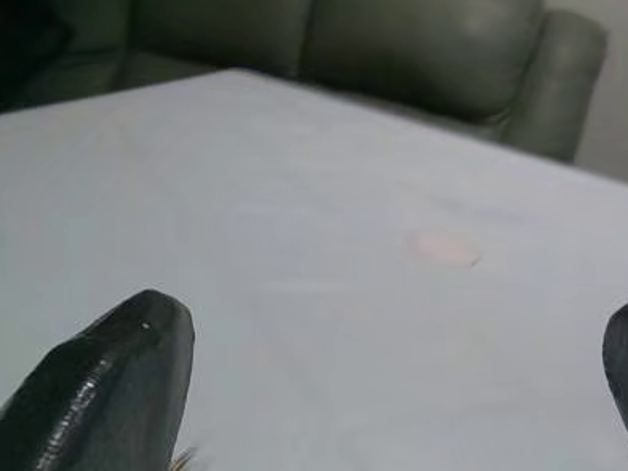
Input: depth from camera for point (40, 377)
Output: 7.0 cm.
Input: How far apart, point to point, are point (198, 233) and point (368, 371)?
Output: 15.4 cm.
Input: how far is it point (294, 178) to point (90, 246)
Output: 21.4 cm.
Input: Could you estimate how far point (32, 238) is from the camera?
Output: 35.4 cm.
Input: Estimate depth: point (368, 371).
Output: 29.2 cm.
